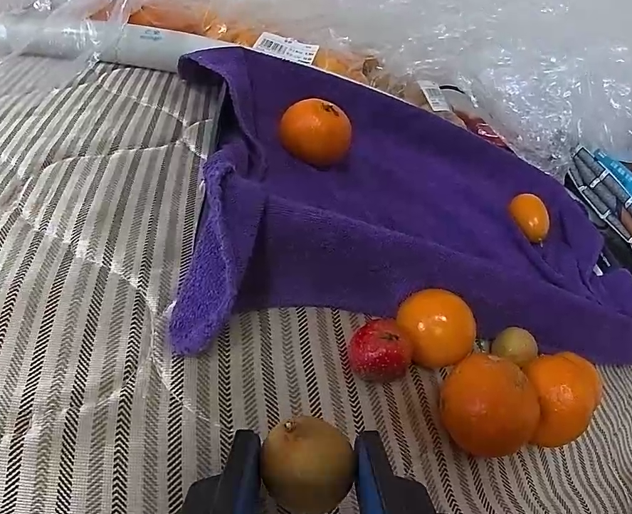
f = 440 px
**Question:** Can you tell me whether pixel (245, 398) or pixel (62, 408) is closer to the camera?
**Answer:** pixel (62, 408)

**Question:** how far is pixel (573, 43) from pixel (298, 391) in real life
Answer in mm.
**Answer:** 458 mm

**Question:** What distance separates pixel (573, 43) from the camera? Answer in mm.
**Answer:** 369 mm

**Question:** Pixel (298, 391) is how far from the camera? Answer in mm.
**Answer:** 145 mm

**Question:** How far away does pixel (133, 346) sit from the point where this was shot? Answer in mm.
**Answer:** 134 mm

